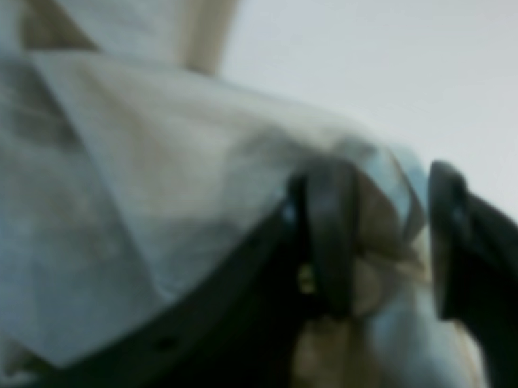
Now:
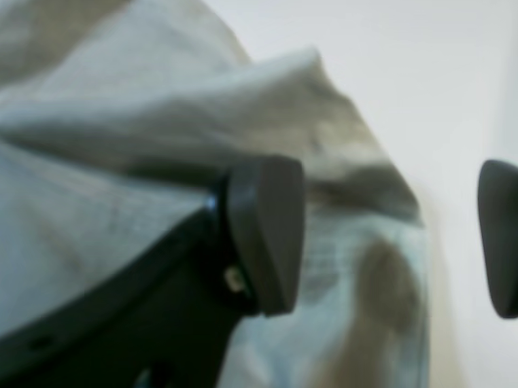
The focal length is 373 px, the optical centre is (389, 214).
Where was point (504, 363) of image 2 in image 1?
out of view
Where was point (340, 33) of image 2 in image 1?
out of view
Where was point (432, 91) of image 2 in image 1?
out of view
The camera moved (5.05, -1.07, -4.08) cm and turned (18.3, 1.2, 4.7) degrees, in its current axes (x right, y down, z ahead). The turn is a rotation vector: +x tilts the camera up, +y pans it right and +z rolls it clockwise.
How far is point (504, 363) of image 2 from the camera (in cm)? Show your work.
In image 1: out of view, so can't triangulate
Depth ≈ 15.4 cm
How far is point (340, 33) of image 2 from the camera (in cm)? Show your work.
In image 1: out of view, so can't triangulate
Depth ≈ 15.9 cm
